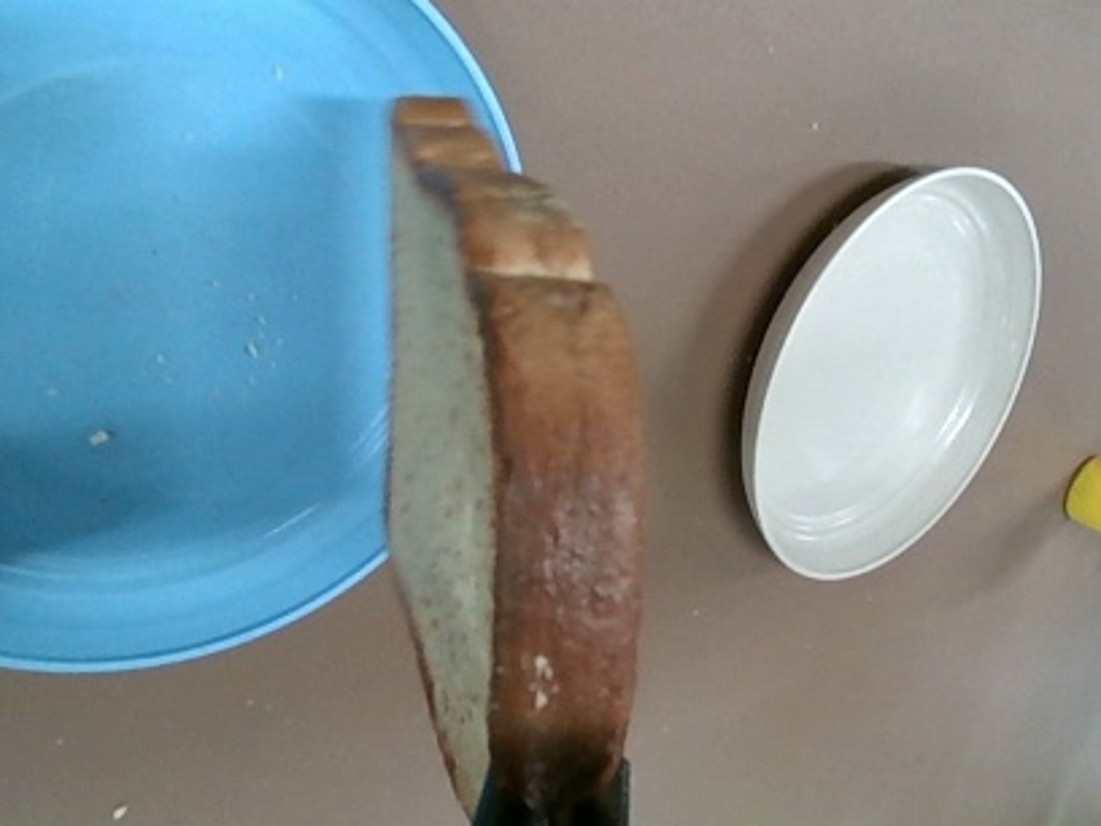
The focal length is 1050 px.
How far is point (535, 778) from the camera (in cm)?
13.2
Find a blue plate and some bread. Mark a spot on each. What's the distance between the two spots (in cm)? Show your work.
Blue plate: pixel (68, 112), depth ≈ 24.2 cm
Bread: pixel (514, 381), depth ≈ 12.2 cm
Difference across the image ≈ 13.4 cm
Depth difference = 24.2 - 12.2 = 12.0 cm
Straight-line distance = sqrt(difference across the image^2 + depth difference^2) = sqrt(13.4^2 + 12.0^2) = 18.0 cm
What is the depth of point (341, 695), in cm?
37.0
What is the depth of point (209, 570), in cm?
30.2
